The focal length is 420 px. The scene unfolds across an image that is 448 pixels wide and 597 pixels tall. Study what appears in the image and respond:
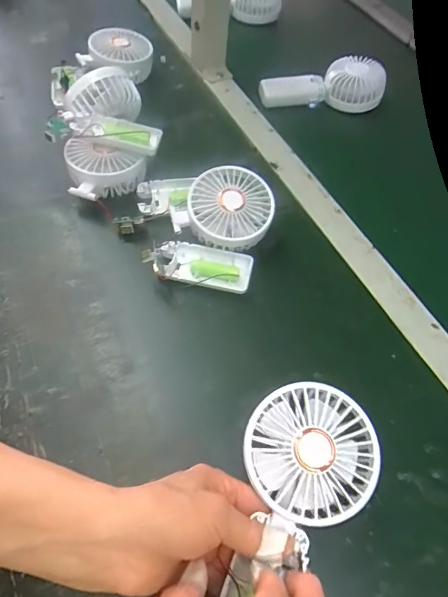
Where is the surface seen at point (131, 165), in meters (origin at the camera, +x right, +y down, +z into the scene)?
(-0.101, -0.146, 0.465)

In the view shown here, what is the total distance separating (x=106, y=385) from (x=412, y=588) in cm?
27.2

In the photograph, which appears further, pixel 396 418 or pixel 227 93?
pixel 227 93

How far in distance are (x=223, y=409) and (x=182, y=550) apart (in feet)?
0.43

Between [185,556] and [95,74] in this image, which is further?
[95,74]

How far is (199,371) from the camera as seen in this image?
1.216 feet

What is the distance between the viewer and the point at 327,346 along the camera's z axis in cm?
39.4

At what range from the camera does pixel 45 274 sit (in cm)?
42.3

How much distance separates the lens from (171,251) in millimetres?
439

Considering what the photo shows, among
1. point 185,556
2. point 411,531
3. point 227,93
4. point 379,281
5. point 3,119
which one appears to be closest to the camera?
point 185,556

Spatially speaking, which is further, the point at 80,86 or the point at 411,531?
the point at 80,86

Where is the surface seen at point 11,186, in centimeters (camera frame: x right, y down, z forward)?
(-24.4, -12.9, 48.8)

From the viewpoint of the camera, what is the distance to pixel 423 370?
39.0 cm

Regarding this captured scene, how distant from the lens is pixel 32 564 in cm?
23.7

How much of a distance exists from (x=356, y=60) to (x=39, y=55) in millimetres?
477

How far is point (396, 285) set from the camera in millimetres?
441

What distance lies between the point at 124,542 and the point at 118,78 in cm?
46.6

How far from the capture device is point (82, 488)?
244mm

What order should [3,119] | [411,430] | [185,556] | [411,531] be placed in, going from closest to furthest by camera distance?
[185,556]
[411,531]
[411,430]
[3,119]

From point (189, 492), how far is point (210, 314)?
187 millimetres

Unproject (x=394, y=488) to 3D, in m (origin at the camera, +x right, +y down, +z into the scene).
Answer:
(0.132, 0.147, 0.329)

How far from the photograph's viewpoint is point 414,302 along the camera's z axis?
43.2cm
